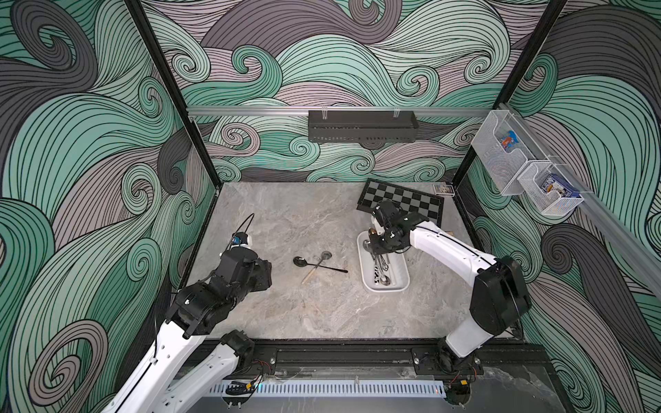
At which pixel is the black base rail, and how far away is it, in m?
(254, 360), 0.741 m
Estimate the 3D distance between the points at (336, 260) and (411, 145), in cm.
61.1
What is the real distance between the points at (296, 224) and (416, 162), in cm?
63.8
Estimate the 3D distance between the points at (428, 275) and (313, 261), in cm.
43.6
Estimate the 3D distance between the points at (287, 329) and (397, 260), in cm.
46.6
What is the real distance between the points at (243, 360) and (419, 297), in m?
0.59
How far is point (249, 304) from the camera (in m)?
0.86
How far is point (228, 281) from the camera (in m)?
0.48
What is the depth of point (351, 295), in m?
0.89
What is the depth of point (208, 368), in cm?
57.1
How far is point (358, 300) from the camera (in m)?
0.87
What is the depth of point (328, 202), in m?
1.16
